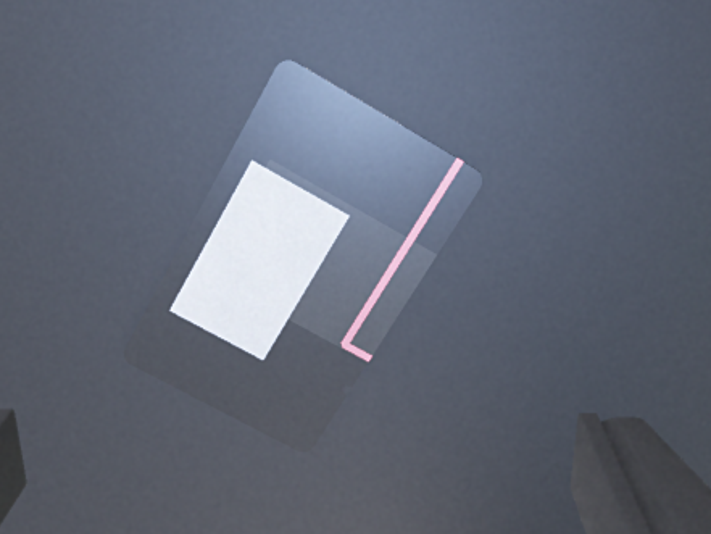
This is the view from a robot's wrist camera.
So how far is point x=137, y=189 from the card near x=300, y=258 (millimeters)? 41
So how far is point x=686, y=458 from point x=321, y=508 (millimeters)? 96
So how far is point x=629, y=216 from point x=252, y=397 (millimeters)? 103
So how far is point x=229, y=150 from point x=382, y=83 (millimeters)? 39
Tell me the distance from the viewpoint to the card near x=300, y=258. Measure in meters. 0.203
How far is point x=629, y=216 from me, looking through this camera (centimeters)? 19.8
